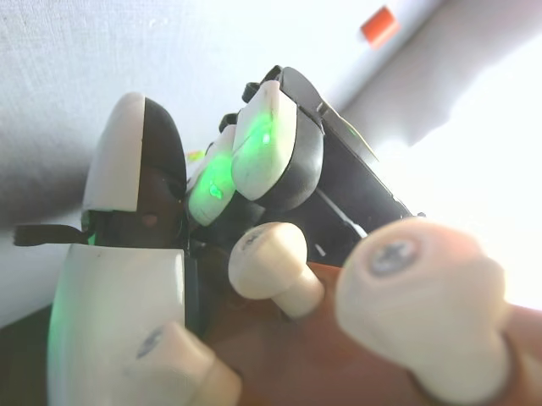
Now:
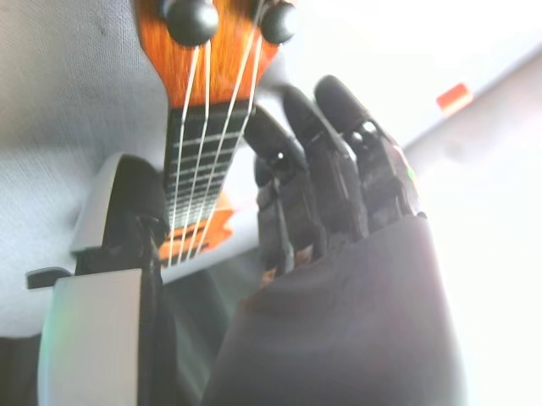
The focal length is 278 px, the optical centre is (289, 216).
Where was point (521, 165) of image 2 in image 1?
[460, 95]
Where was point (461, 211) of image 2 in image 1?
[408, 154]
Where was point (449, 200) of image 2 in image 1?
[396, 143]
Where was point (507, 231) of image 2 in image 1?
[453, 167]
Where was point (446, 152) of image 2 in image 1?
[389, 93]
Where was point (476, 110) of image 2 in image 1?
[412, 42]
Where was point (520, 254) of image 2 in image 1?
[467, 189]
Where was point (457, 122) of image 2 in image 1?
[396, 58]
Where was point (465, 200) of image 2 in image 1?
[411, 142]
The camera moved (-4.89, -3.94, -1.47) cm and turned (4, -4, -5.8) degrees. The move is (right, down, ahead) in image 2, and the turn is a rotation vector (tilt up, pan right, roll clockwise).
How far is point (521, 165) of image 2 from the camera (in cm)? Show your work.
Match in image 1: (460, 95)
Lens distortion: small
Without the rotation = (460, 95) rotated by (-4, 4, 5.8) degrees = (494, 131)
Shift in y = 131 - 165 = -34 px
Pixels from centre = 131 - 216 = -85 px
Depth = (focal length × move down - pixels from centre × move ahead) / shift = (278 × (-3.94) - (-85) × (-1.47)) / (-34) = (-1095.32 - 124.95) / (-34) = -1220.27 / (-34) = 35.9 cm
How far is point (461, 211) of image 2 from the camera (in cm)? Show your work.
Match in image 1: (408, 154)
Lens distortion: small
Without the rotation = (408, 154) rotated by (-4, 4, 5.8) degrees = (435, 186)
Shift in x = 435 - 461 = -26 px
Pixels from centre = 435 - 289 = 146 px
Depth = (focal length × move right - pixels from centre × move ahead) / shift = (278 × (-4.89) - 146 × (-1.47)) / (-26) = (-1359.42 - (-214.62)) / (-26) = -1144.8 / (-26) = 44.0 cm
